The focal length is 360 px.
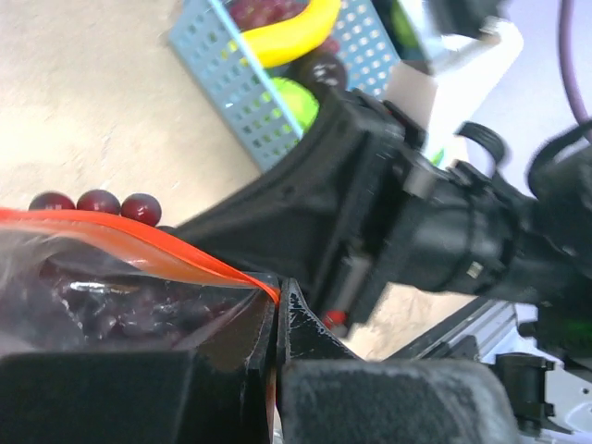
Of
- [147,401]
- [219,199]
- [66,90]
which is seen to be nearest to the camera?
[147,401]

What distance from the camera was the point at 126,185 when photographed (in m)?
0.276

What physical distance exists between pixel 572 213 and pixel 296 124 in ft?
0.665

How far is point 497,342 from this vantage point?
0.653 m

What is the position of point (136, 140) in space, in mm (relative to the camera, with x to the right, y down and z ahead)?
(-131, -68, 285)

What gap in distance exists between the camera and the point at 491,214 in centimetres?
15.8

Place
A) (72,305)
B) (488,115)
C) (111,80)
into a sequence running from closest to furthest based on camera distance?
1. (72,305)
2. (111,80)
3. (488,115)

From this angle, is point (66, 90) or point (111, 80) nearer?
point (66, 90)

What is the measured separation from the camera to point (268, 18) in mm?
340

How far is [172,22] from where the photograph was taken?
1.050ft

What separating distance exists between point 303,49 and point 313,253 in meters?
0.259

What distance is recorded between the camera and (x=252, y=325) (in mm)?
96

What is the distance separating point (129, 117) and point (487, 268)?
273mm

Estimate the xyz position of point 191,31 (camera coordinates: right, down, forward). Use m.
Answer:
(-0.088, -0.156, 0.289)

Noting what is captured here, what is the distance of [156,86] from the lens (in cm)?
30.3

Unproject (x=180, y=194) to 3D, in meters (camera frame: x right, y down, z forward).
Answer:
(-0.101, -0.026, 0.304)

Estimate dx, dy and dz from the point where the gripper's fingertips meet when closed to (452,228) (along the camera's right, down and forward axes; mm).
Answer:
(72, -23, 2)

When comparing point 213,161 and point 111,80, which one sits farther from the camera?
point 213,161

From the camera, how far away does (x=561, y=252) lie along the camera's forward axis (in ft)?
0.482

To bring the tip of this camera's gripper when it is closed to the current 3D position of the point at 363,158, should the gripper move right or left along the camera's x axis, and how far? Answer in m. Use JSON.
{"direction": "right", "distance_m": 0.031}

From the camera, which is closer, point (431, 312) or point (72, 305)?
point (72, 305)

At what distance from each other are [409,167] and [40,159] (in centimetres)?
24.7

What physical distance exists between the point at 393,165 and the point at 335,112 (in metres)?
0.032

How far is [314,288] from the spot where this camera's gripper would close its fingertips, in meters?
0.017

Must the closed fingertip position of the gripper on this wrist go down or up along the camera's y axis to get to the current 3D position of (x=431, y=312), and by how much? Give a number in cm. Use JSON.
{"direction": "down", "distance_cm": 10.4}

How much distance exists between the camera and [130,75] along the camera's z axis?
0.289 metres

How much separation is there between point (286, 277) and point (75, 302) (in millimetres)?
87
